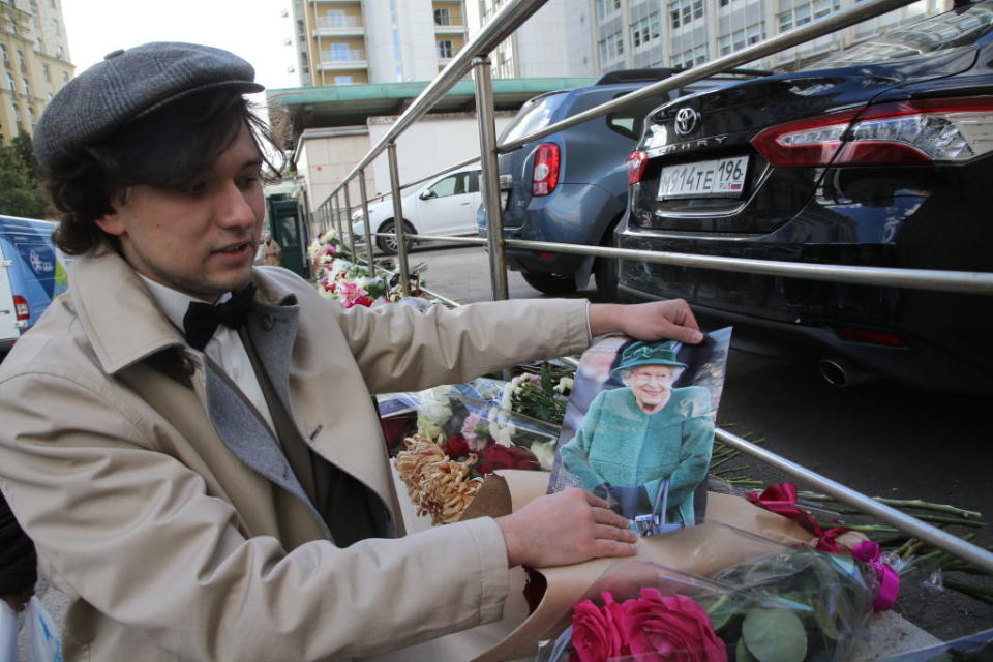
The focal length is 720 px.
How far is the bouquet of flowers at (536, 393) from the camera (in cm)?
183.7
